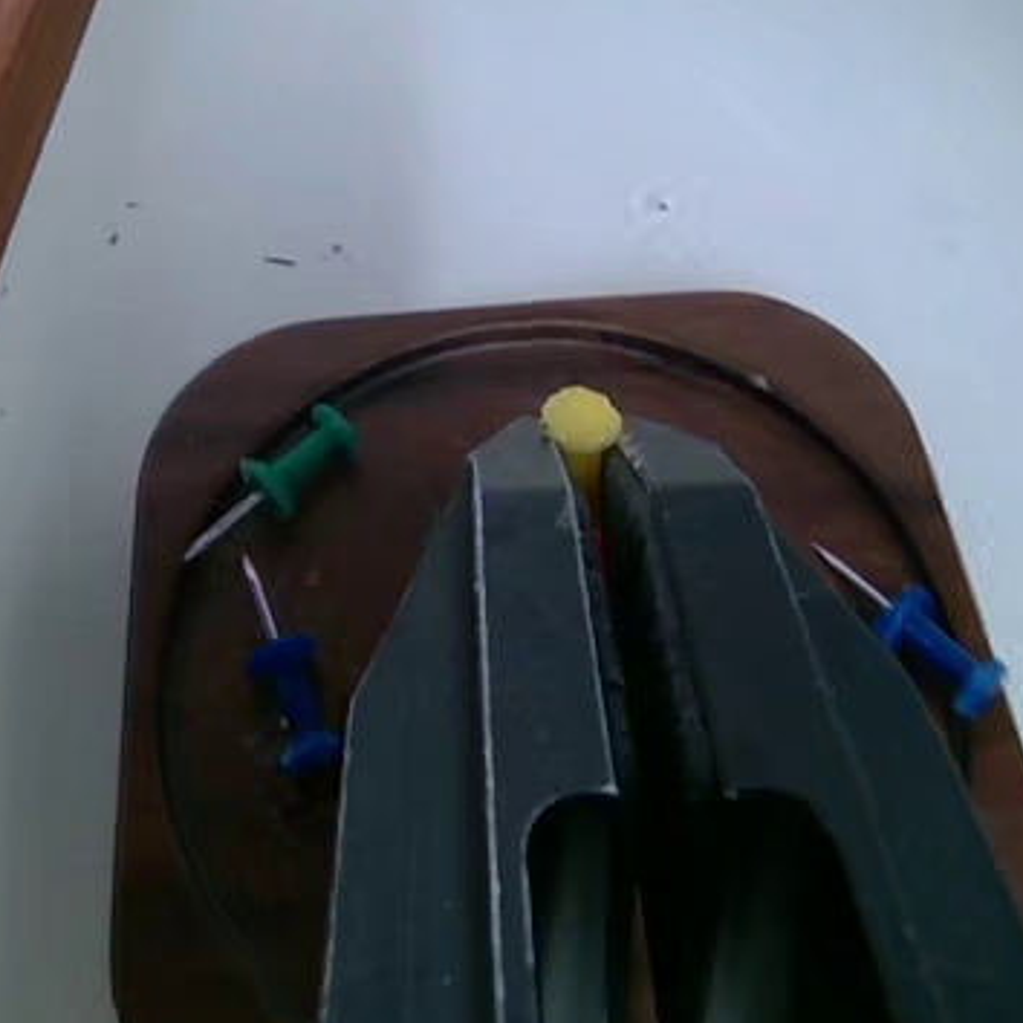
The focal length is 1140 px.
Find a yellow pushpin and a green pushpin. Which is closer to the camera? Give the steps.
Yellow pushpin: at (582, 417), depth ≈ 9.6 cm
Green pushpin: at (299, 472), depth ≈ 12.9 cm
Compare the depths: 9.6 < 12.9
Closer: yellow pushpin
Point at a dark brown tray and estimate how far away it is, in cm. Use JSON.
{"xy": [195, 874], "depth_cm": 11.0}
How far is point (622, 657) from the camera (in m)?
0.073
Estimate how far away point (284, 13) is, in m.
0.182
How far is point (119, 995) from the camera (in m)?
0.106
